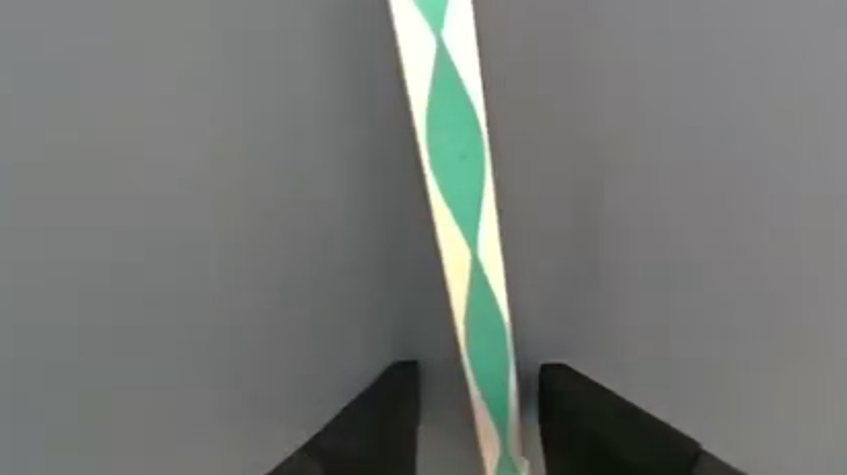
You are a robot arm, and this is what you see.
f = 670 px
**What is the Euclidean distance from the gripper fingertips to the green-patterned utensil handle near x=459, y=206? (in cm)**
3.8

